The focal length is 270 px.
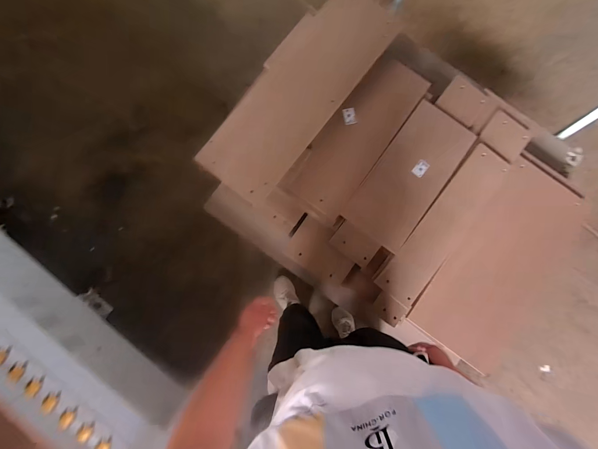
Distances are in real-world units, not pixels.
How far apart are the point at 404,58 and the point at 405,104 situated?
0.30 metres

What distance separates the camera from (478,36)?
1.76 metres

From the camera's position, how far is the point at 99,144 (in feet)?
5.17

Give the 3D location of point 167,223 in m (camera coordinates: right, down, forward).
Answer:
(-0.766, -0.004, 1.581)

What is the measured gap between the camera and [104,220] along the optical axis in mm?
1550

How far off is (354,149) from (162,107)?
1189 millimetres

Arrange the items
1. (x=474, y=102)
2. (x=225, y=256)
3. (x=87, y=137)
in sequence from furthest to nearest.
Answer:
(x=87, y=137) > (x=225, y=256) > (x=474, y=102)

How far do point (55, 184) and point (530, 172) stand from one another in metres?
2.30

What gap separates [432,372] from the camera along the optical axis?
371mm

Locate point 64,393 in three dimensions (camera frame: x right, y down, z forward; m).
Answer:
(-0.515, 0.372, 0.597)

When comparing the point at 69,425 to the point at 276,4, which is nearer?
the point at 69,425

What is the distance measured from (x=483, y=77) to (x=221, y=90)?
155.2cm

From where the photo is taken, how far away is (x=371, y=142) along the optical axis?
1.09 meters

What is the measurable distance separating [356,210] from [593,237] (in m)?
1.44

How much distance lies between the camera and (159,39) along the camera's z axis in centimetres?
154.2

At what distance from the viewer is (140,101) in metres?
1.58

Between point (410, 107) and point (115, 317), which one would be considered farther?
point (115, 317)

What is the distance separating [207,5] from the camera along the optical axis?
5.028ft

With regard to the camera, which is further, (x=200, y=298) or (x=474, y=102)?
(x=200, y=298)

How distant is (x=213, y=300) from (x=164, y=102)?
1.18 metres

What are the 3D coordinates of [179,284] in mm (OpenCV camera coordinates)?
(-626, 316, 1425)

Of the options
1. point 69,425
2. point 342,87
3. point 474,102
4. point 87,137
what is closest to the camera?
point 69,425

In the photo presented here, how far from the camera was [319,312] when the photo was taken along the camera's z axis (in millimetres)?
1483
